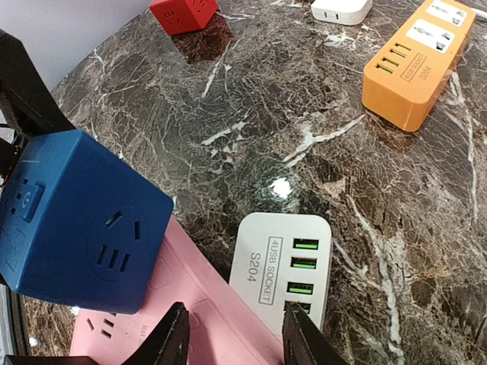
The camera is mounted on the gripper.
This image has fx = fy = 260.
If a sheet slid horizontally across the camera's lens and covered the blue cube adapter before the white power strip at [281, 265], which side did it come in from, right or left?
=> Left.
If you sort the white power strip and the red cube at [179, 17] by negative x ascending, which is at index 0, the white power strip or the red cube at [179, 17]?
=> The white power strip.
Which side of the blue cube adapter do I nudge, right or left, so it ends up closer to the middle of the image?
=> Left.
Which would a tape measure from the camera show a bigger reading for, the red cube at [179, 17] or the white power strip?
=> The red cube.
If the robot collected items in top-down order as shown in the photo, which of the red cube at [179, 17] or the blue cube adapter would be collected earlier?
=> The red cube.
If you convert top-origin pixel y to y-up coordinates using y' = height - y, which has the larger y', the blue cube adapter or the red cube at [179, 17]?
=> The red cube.
